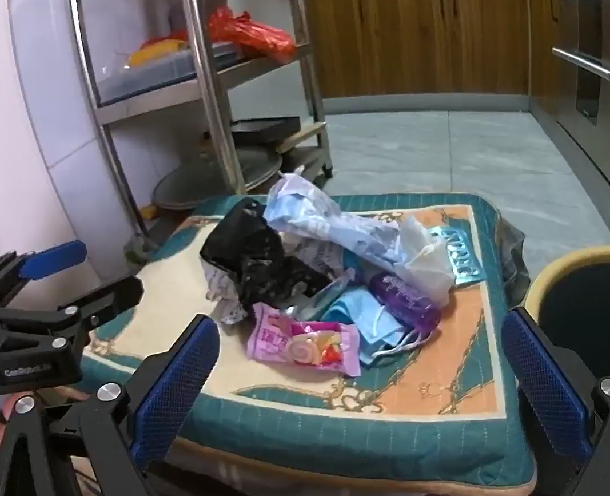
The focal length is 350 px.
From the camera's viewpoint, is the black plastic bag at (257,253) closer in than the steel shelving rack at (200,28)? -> yes
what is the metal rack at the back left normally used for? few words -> storing kitchen items
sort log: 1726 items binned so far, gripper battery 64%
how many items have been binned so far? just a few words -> 1726 items
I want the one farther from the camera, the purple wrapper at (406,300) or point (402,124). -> point (402,124)
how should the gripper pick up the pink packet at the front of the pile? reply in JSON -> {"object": "pink packet", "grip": "pinch across its short side", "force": "light", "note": "lift slowly so nearby items don't get dragged along"}
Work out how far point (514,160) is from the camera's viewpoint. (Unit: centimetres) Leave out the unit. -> 105
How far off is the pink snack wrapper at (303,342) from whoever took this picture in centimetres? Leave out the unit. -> 30
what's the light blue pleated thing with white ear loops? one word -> Mask
